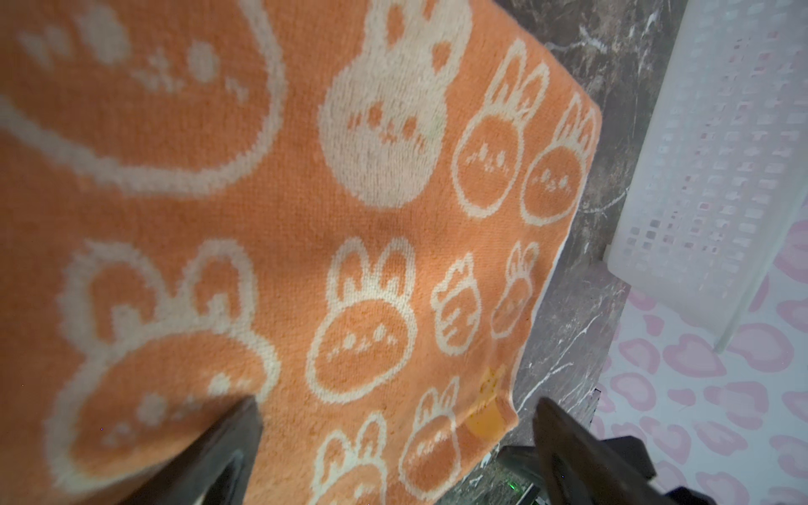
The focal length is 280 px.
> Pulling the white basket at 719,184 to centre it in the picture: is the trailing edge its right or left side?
right
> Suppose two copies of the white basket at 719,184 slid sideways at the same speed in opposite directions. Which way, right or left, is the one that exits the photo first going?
right
